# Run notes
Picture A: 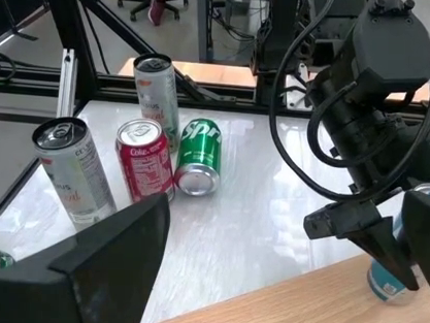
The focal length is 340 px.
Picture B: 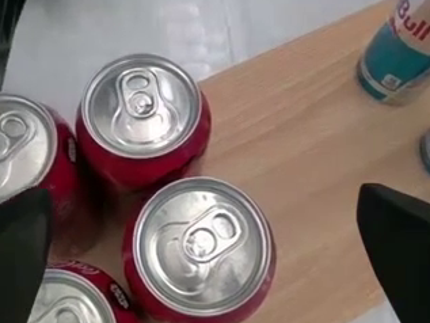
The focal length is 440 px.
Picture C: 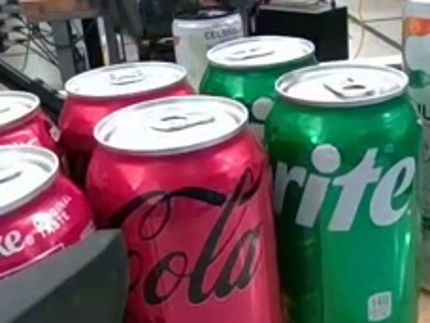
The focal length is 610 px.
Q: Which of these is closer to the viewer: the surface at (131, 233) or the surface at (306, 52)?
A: surface at (131, 233)
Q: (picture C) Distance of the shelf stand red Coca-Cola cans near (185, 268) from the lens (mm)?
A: 213
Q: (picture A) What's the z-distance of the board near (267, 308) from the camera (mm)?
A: 338
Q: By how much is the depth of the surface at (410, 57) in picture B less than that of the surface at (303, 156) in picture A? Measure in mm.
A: 276
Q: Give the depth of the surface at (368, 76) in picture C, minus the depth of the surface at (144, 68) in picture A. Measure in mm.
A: -266
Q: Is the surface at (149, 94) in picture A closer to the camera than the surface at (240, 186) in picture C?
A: No.
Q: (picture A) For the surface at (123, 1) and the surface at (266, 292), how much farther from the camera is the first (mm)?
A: 3041
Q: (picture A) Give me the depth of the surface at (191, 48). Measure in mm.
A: 2684
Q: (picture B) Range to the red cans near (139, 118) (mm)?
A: 193
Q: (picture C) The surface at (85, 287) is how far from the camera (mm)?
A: 93
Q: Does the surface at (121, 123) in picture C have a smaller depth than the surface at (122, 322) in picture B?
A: No.
